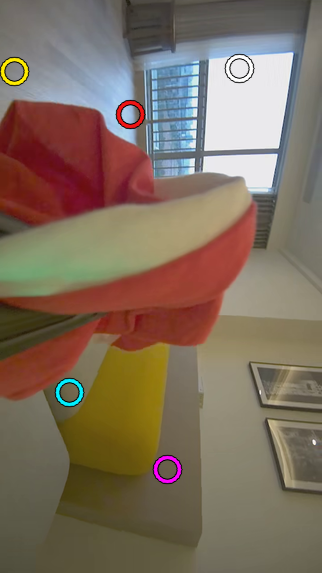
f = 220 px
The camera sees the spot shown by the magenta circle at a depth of 32.3 inches.
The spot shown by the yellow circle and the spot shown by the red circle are 66.7 inches apart.
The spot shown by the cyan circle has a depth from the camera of 29.8 inches.
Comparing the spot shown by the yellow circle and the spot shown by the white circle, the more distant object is the spot shown by the white circle.
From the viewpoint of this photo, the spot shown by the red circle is 88.0 inches away.
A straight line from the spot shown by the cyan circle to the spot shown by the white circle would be 145.5 inches long.
